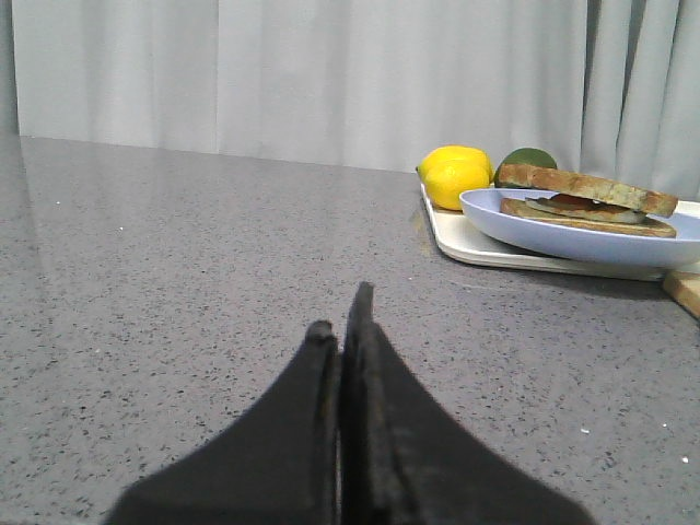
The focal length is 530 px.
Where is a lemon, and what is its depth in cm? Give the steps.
Location: (457, 175)
Edges: (432, 201), (475, 163)
Size in the image = √((475 − 432)² + (201 − 163)²) = 57 px
Real size ≈ 6.3 cm
Distance from the camera = focal length × real size / size in the image = 530 × 6.3 / 57 = 58.6 cm
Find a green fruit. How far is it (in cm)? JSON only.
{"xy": [526, 155], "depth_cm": 63.3}
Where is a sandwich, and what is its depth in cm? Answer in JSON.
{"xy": [588, 202], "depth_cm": 48.1}
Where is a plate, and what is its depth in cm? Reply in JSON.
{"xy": [552, 240], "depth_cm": 41.1}
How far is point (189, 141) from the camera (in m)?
0.784
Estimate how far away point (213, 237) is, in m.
0.469
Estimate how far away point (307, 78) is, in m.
0.745
